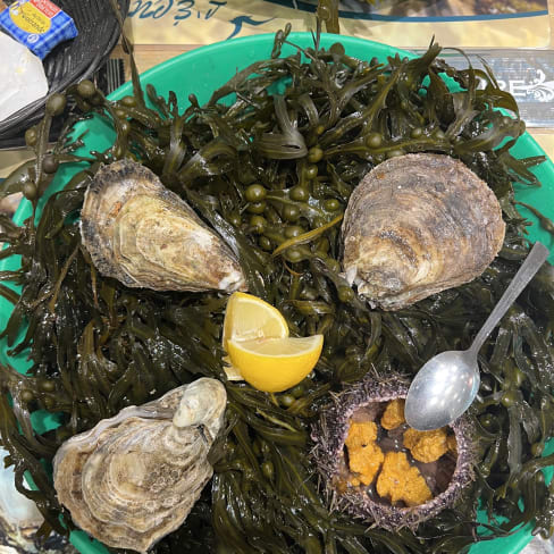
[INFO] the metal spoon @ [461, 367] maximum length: 12.8cm.
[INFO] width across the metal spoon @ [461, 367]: 2.6cm.
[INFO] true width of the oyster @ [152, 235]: 5.6cm.
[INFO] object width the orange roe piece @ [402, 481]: 2.7cm.
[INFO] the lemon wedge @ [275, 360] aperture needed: 2.9cm.
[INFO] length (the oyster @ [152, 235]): 9.8cm.
